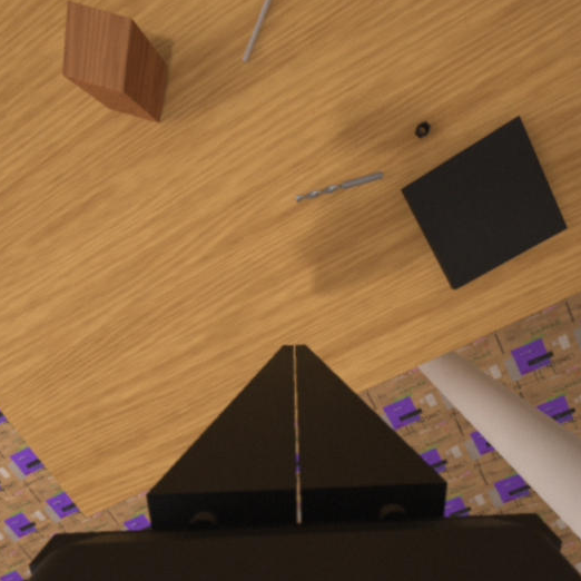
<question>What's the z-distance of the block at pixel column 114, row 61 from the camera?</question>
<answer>It's roughly 17.7 cm from the lens.</answer>
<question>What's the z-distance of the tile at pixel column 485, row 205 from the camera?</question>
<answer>It's roughly 20.8 cm from the lens.</answer>
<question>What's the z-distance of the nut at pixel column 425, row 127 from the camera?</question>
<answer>It's roughly 20.6 cm from the lens.</answer>
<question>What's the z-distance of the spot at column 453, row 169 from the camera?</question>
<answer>It's roughly 20.6 cm from the lens.</answer>
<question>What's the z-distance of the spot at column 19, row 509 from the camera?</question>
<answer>It's roughly 110.7 cm from the lens.</answer>
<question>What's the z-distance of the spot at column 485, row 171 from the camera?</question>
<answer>It's roughly 20.5 cm from the lens.</answer>
